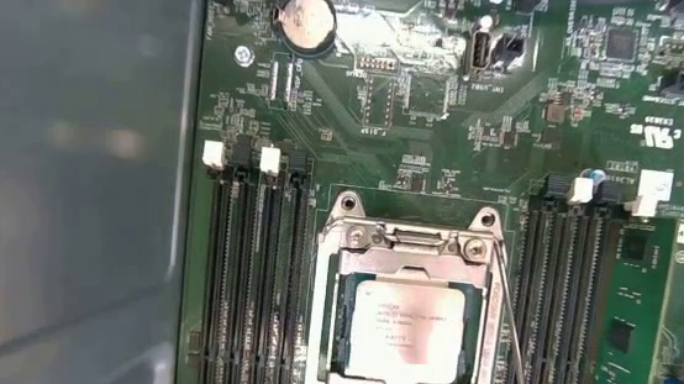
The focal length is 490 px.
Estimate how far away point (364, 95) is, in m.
0.191
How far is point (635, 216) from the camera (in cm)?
18.0
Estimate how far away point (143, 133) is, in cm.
15.4
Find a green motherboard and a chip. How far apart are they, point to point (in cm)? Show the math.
Green motherboard: pixel (593, 141), depth ≈ 19.4 cm
Chip: pixel (620, 41), depth ≈ 19.1 cm
Gap across the image ≈ 4.0 cm
Depth gap = 19.4 - 19.1 = 0.3 cm
Straight-line distance = sqrt(gap across the image^2 + depth gap^2) = sqrt(4.0^2 + 0.3^2) = 4.0 cm
